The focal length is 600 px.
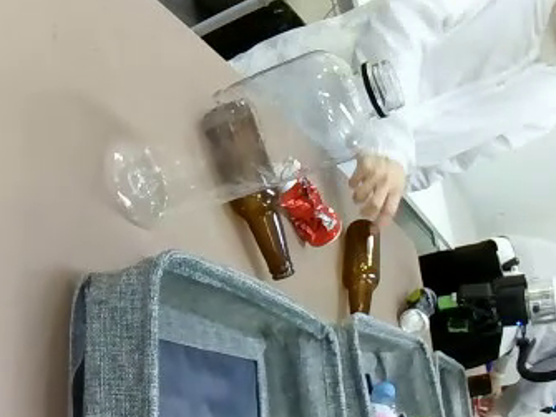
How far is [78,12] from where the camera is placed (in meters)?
0.491

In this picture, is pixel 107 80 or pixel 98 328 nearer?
pixel 98 328

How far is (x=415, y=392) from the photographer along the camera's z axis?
2.728ft

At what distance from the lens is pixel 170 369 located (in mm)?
455

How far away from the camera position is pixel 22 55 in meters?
0.413

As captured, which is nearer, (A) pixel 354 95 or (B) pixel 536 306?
(A) pixel 354 95

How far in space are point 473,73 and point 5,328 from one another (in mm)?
950

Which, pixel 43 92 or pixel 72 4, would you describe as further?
pixel 72 4

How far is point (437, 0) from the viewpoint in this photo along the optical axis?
99.3cm

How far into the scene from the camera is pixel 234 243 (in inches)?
24.33

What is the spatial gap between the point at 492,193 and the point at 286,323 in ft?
11.762

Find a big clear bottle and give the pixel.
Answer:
[287, 112]

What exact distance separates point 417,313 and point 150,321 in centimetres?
83.3

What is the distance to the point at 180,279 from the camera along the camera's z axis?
41.0 centimetres

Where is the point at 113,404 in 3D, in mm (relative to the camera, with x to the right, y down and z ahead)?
(-95, 114, 329)

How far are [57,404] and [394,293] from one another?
842 mm

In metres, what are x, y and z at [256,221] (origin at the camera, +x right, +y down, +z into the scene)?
(-0.022, 0.014, 0.630)

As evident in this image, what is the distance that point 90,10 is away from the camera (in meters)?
0.507
